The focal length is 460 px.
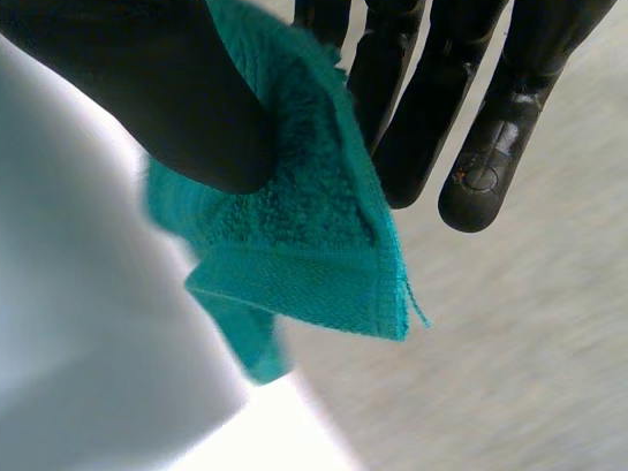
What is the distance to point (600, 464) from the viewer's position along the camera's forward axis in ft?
1.937

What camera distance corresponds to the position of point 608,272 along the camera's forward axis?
559 mm

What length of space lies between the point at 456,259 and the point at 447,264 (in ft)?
0.046

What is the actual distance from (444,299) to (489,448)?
0.219 meters

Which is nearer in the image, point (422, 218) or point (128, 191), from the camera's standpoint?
point (128, 191)

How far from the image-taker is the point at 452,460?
60.1 centimetres

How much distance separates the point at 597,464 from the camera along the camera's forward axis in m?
0.591

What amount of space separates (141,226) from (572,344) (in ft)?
1.787

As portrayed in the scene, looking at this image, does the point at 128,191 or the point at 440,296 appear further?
the point at 440,296

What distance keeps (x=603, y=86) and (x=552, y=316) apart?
29.6 cm

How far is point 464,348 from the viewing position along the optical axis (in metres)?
0.630

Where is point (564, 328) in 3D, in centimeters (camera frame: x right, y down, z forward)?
(32.7, 12.2, 58.5)

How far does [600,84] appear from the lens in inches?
21.11

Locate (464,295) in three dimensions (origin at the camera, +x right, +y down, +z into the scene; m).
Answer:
(0.208, 0.082, 0.621)

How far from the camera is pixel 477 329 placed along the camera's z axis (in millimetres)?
622

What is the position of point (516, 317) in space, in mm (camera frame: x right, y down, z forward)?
(272, 110, 602)

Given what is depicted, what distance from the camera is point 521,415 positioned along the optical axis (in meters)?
0.616

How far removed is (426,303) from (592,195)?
0.835 ft

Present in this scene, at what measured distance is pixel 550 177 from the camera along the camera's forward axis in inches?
22.38

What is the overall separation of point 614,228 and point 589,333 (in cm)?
13.9
